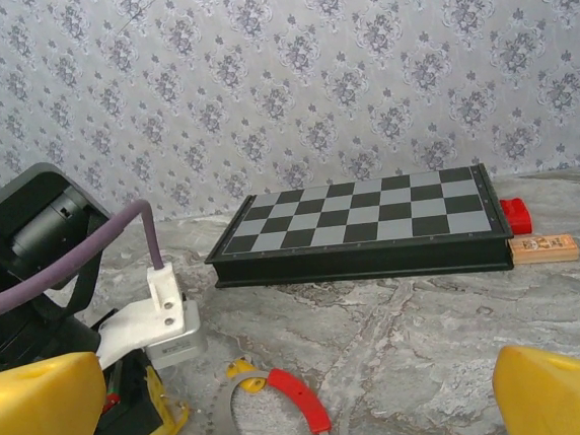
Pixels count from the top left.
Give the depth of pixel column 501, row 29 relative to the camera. 0.516 m
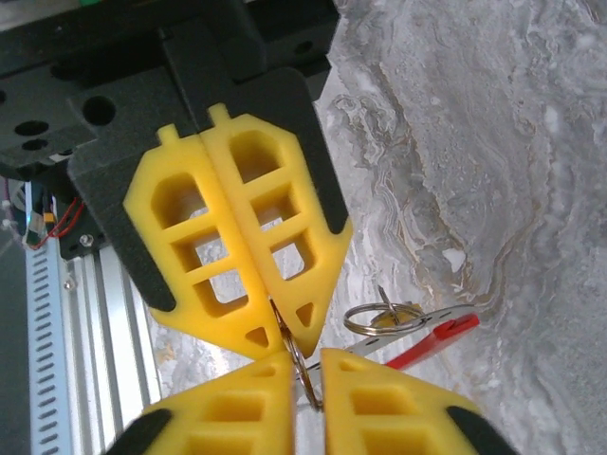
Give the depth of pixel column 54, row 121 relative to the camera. 0.087 m
